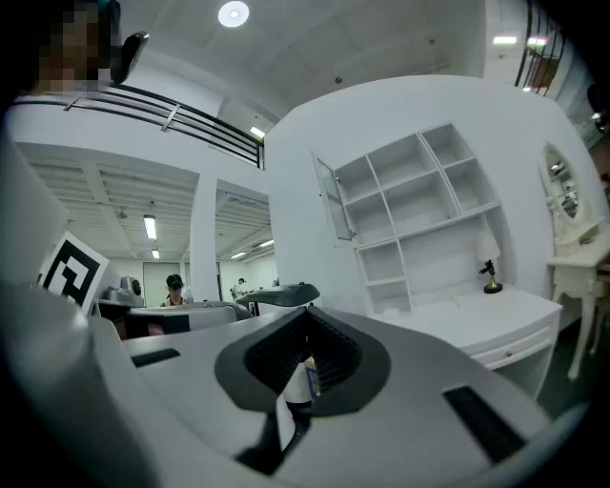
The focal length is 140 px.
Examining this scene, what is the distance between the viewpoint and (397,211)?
3.324 ft

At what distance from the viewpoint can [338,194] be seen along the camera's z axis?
3.286 ft

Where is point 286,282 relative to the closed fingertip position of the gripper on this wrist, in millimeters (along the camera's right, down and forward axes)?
(-250, 473, 1633)

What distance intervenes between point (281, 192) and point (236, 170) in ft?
2.508

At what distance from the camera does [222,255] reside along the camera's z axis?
5061 millimetres

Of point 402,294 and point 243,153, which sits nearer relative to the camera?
point 402,294

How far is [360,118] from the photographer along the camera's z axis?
1.231m

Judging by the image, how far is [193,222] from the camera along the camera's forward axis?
1.299 meters

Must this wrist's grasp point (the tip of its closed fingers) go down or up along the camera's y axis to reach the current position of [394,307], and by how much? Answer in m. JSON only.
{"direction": "down", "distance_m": 0.464}

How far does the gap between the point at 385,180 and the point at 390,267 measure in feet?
2.349

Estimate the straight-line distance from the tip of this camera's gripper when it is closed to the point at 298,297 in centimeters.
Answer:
93.8

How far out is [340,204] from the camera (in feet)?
3.181

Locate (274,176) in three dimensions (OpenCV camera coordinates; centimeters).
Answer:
(-49.2, -97.4, 207.2)

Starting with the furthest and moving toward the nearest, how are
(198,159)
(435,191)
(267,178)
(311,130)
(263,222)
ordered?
1. (263,222)
2. (267,178)
3. (311,130)
4. (198,159)
5. (435,191)

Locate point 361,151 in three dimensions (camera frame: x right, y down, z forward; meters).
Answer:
(0.534, -0.875, 1.231)

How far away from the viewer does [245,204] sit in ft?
8.895

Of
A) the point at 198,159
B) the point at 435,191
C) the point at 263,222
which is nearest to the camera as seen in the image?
the point at 435,191

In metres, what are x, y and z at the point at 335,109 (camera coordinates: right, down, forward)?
(0.356, -1.678, 1.446)

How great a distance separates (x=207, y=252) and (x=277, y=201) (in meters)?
1.128

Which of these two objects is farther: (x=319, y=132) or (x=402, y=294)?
(x=319, y=132)

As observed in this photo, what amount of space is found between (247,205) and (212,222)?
146.5cm

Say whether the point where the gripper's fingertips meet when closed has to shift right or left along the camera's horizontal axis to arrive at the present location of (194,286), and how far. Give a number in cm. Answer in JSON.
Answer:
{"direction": "left", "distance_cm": 104.4}

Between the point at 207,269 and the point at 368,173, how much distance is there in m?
1.759

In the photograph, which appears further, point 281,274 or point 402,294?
point 281,274

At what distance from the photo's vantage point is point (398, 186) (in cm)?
83.1

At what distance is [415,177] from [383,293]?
0.878 meters

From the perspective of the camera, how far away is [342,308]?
1.264 meters
